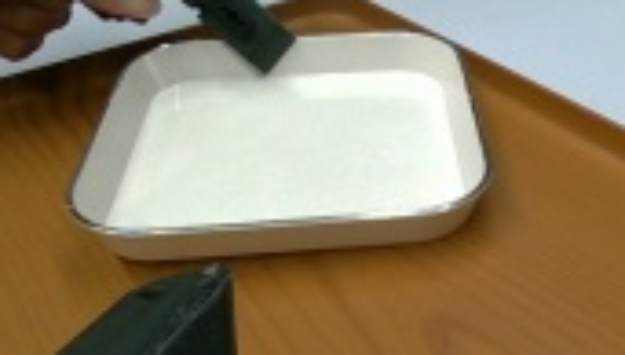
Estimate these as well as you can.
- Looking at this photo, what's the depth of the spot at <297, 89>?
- 15.6 inches.
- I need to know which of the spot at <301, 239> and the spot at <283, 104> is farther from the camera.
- The spot at <283, 104>.
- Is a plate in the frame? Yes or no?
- Yes.
